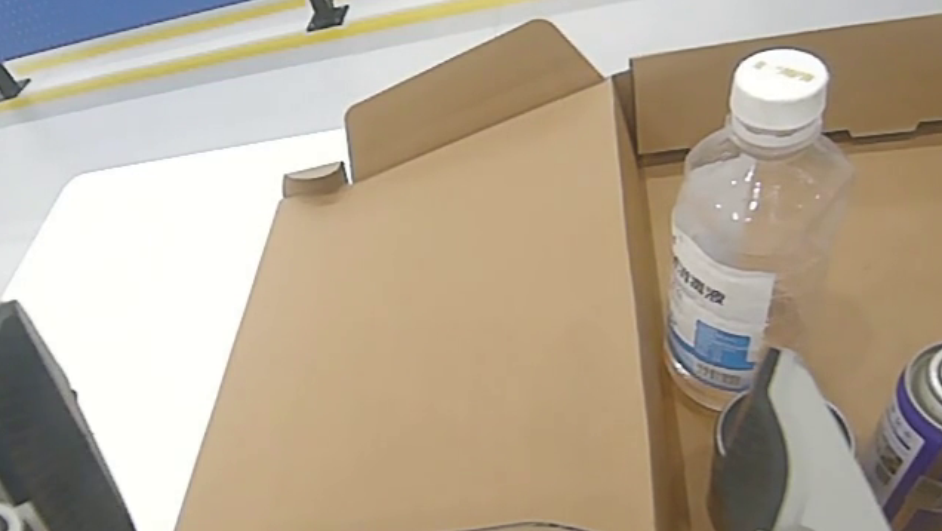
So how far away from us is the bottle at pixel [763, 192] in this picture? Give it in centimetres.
25 cm
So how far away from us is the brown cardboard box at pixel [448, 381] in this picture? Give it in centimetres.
37 cm
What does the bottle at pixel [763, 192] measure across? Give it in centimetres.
6 cm
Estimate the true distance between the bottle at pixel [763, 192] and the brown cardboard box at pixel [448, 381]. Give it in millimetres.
178 mm
